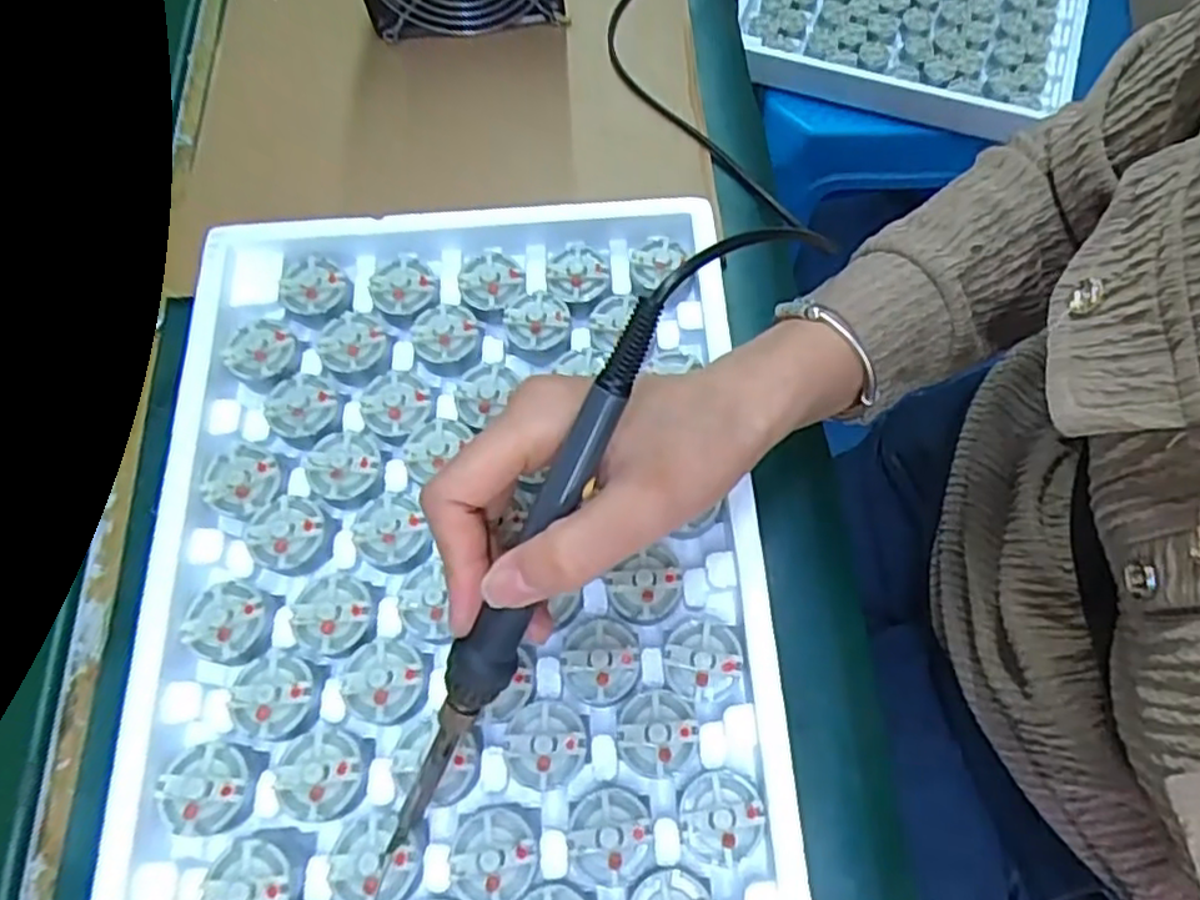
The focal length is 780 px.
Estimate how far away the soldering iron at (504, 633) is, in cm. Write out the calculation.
Edge pixels: (662, 299), (384, 858)
Actual size parallel to the image plane ≈ 20.7 cm
Size in pixels = √((662 - 384)² + (858 - 299)²) = 624 px
Distance from the camera = focal length × actual size / size in pixels = 780 × 20.7 / 624 = 25.9 cm
